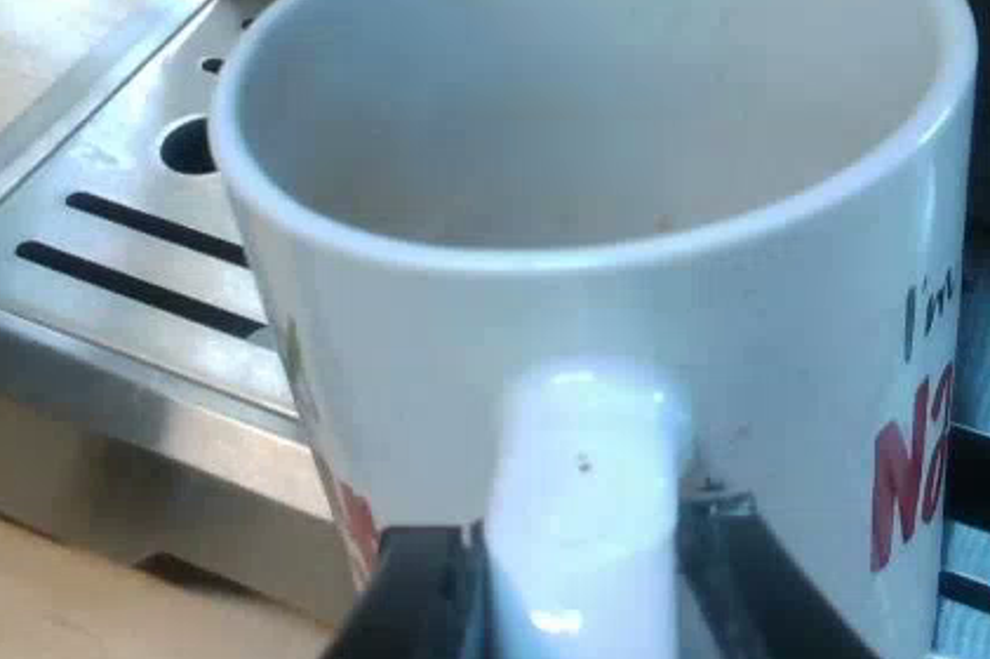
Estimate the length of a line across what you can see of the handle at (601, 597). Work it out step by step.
Physical size ≈ 1.3 cm
Endpoints: (491, 596), (675, 599)
Size in the image = √((675 − 491)² + (599 − 596)²) = 184 px
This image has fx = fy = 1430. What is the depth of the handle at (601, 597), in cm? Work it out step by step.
Distance from the camera = focal length × physical size / size in the image = 1430 × 1.3 / 184 = 10.1 cm
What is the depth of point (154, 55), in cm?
32.9
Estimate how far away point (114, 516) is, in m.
0.282
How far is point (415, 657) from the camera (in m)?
0.086
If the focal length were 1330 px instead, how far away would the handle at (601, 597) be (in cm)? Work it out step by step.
Distance from the camera = focal length × physical size / size in the image = 1330 × 1.3 / 184 = 9.4 cm
